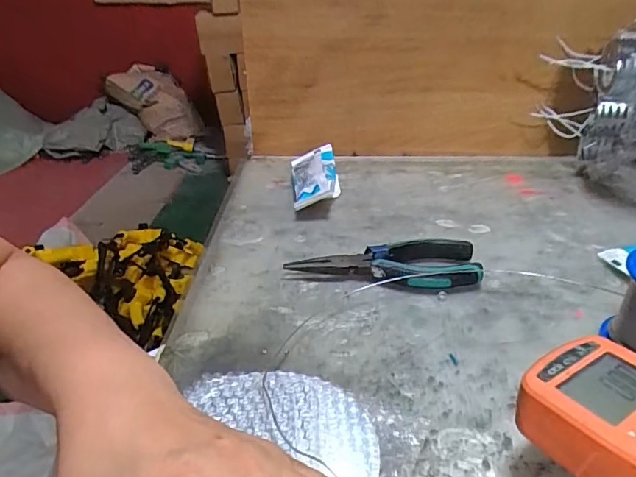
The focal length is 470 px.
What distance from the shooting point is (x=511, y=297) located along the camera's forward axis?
0.37 metres

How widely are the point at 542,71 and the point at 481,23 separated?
10.8 centimetres

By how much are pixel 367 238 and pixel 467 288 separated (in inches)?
4.62

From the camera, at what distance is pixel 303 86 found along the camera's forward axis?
0.60 m

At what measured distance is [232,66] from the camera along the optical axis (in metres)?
1.91

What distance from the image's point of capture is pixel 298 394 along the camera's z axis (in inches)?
10.53

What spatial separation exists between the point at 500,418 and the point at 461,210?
0.27 m

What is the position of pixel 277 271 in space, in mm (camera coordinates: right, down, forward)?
(-34, 28, 401)

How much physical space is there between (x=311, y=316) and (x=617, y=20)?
57.0cm

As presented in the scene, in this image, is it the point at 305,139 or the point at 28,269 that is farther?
the point at 305,139

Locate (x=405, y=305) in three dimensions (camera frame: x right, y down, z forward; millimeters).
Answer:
(68, 52, 365)

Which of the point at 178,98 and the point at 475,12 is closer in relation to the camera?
the point at 475,12

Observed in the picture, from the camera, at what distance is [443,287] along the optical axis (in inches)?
14.87

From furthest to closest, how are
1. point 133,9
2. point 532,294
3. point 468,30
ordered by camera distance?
point 133,9 → point 468,30 → point 532,294

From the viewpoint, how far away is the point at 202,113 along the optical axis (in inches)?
105.79

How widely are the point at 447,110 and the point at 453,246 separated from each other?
0.27 meters

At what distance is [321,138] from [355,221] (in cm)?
19.9

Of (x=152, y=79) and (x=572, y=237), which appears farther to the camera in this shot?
(x=152, y=79)

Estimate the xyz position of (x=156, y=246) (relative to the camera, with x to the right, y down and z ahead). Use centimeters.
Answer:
(-46.5, 2.4, 136.5)

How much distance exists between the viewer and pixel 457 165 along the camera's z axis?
1.981 feet

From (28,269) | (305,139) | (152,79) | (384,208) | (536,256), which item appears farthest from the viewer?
(152,79)

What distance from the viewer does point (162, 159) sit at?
255.4cm

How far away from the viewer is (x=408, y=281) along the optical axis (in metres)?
0.38
